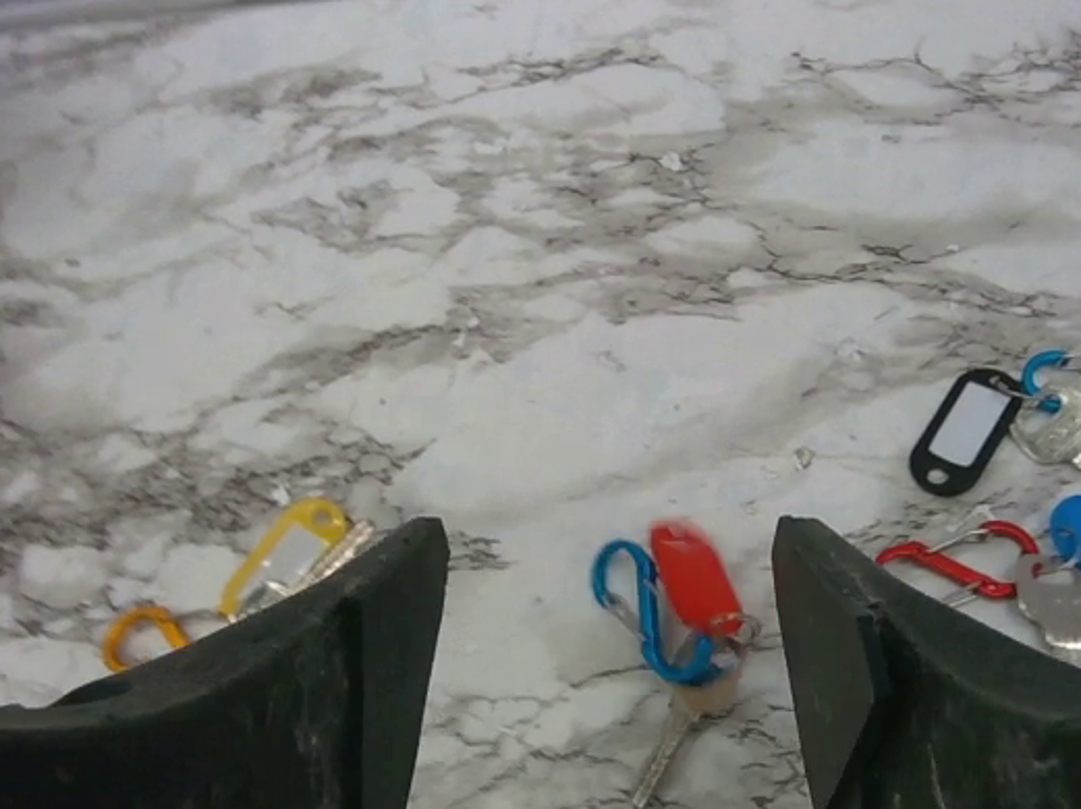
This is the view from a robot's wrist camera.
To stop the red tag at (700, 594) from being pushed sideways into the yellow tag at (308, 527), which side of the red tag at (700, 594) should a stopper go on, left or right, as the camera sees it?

left

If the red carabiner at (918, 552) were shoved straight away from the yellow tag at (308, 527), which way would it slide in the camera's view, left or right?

right

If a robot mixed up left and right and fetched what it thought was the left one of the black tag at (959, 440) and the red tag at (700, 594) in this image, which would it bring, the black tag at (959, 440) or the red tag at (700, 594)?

the black tag

